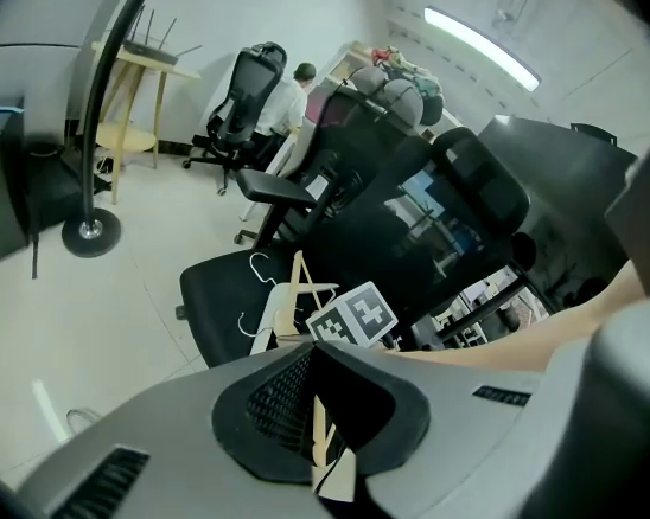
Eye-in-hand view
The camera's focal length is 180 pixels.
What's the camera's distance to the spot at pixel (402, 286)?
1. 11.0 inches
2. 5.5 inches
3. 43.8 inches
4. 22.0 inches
4

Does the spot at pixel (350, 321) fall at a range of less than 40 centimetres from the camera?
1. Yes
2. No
1

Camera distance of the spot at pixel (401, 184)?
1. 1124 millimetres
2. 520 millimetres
2

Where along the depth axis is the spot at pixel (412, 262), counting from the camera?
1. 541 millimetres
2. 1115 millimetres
1

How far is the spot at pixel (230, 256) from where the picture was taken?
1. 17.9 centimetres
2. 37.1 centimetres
2

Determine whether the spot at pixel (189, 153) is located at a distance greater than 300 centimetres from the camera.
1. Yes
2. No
2

